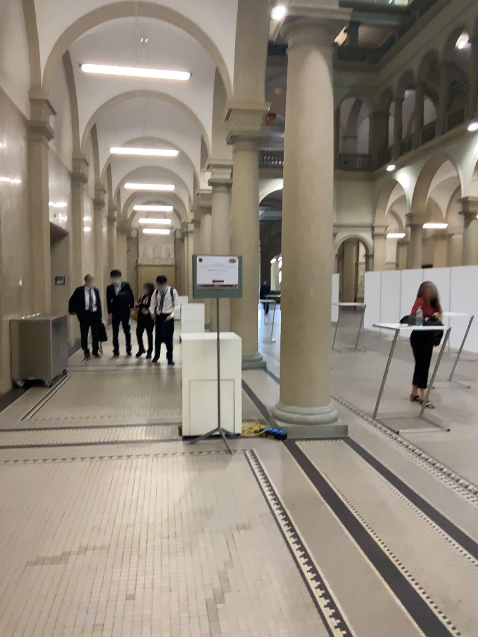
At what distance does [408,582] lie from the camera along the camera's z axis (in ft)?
9.00

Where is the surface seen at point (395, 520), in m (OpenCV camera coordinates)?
(1.02, 1.35, 3.44)

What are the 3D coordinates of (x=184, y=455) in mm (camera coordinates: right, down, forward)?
(-491, 1313, 4832)

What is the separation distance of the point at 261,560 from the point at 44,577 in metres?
1.15

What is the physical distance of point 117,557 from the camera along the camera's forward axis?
298 cm

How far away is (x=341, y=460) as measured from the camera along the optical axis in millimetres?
4629

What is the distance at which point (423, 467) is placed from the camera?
448 cm

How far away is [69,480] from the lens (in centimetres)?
409

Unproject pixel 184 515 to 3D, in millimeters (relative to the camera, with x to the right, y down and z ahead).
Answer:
(-357, 1351, 3512)

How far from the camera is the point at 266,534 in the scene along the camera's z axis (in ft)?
10.7

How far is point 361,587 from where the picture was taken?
2701 millimetres

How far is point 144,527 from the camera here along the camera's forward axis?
11.0 feet

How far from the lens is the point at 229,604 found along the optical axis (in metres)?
2.49

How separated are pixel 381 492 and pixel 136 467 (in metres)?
1.97
